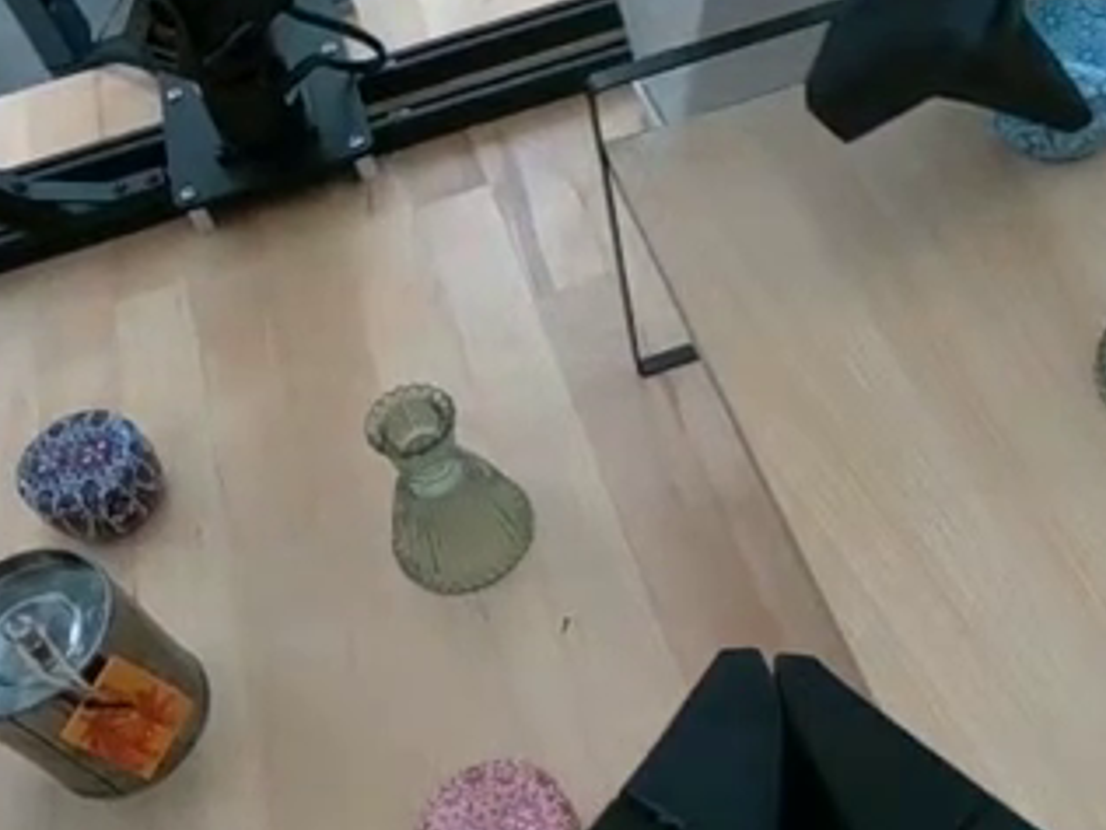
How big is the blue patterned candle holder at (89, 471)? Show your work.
Physical span ≈ 6.5 cm
Opposite edges: (47, 430), (141, 524)
Span in the image = √((141 - 47)² + (524 - 430)²) = 133 px
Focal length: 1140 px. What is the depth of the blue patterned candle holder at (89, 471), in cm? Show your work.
Depth = focal length × physical span / span in the image = 1140 × 6.5 / 133 = 55.7 cm
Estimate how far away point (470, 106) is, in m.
0.720
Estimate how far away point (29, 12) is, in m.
1.786
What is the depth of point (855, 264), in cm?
42.9
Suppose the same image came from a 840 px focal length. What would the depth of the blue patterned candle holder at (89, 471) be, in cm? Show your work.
Depth = focal length × physical span / span in the image = 840 × 6.5 / 133 = 41.1 cm
